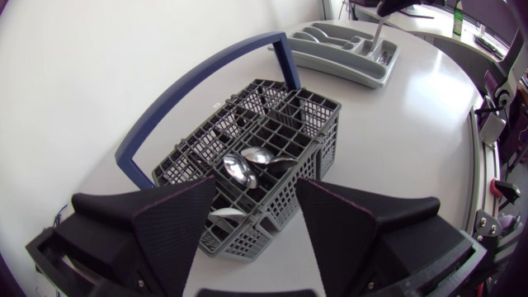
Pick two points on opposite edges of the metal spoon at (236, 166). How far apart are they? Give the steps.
True size: about 3.9 cm
Endpoints: (225, 155), (257, 187)
Apparent size = sqrt((257 - 225)^2 + (187 - 155)^2) = 45 px
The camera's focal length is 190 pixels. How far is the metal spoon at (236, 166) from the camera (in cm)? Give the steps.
Depth = focal length * true size / apparent size = 190 * 3.9 / 45 = 16.5 cm
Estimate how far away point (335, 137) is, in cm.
24.3
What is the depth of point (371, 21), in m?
0.887
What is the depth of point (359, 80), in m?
0.388
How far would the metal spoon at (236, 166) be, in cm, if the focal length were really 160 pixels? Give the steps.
Depth = focal length * true size / apparent size = 160 * 3.9 / 45 = 13.9 cm
